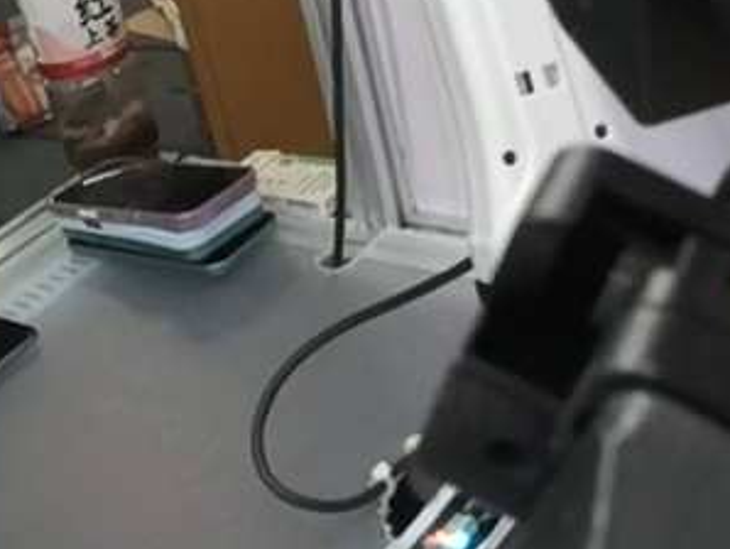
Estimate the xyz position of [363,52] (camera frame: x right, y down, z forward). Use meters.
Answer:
(0.000, -0.132, 0.741)

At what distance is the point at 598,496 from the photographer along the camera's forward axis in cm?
11.3

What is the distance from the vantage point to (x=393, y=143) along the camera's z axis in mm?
773

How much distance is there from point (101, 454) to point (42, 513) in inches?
1.91

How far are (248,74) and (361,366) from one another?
110.0 cm

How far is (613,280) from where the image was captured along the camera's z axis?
0.14 m

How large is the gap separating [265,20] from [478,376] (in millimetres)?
1563

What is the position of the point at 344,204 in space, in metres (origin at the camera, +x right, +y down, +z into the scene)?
(-0.012, -0.042, 0.751)

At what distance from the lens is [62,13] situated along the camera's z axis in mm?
872

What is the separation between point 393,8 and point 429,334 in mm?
190

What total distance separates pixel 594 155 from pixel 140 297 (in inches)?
26.54

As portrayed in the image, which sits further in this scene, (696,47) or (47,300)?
(47,300)

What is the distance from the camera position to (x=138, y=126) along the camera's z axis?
3.128 ft

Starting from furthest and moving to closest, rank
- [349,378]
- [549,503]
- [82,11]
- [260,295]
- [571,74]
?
[82,11] > [260,295] > [349,378] > [571,74] > [549,503]

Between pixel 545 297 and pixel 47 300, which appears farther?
pixel 47 300

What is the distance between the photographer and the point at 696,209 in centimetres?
13.2

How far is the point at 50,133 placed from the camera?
3181mm

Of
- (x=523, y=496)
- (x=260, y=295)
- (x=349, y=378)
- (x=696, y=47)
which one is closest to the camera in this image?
(x=523, y=496)

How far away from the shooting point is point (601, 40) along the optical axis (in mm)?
244

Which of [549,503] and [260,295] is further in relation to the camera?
[260,295]

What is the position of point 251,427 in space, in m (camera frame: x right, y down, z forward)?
(-0.059, 0.080, 0.653)

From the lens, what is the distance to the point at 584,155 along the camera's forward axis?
0.446ft

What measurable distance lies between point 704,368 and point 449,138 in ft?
2.11
